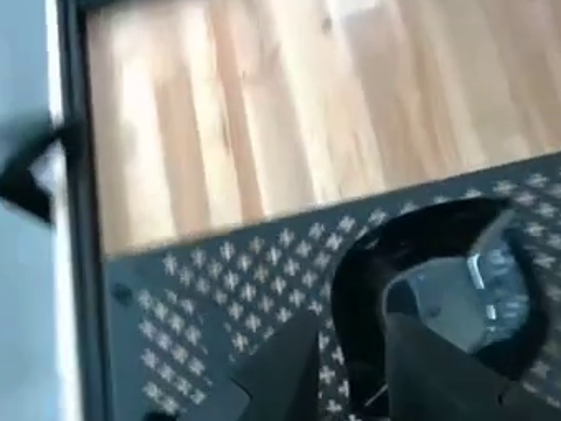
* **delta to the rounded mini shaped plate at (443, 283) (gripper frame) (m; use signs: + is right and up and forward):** +0.049, -0.043, +0.128
